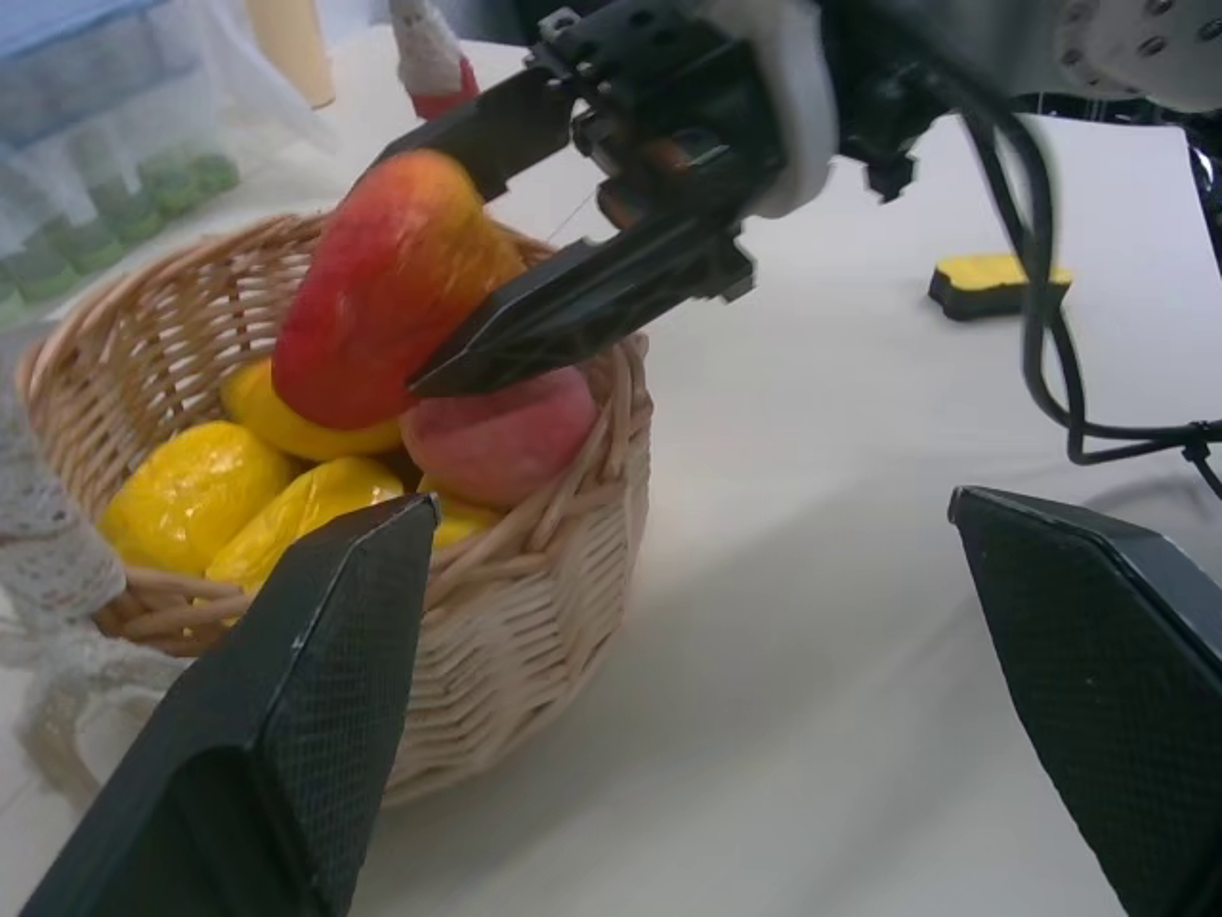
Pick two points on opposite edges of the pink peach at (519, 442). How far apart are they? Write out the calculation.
Physical span ≈ 5.1 cm
Edges: (418, 464), (594, 426)
Span in pixels = √((594 - 418)² + (464 - 426)²) = 180 px
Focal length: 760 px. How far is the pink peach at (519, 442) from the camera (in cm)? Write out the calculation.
Depth = focal length × physical span / span in pixels = 760 × 5.1 / 180 = 21.5 cm
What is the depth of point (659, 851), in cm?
22.5
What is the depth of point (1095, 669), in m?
0.07
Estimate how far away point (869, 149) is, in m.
0.18
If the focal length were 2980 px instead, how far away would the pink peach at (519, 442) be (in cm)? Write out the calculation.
Depth = focal length × physical span / span in pixels = 2980 × 5.1 / 180 = 84.4 cm
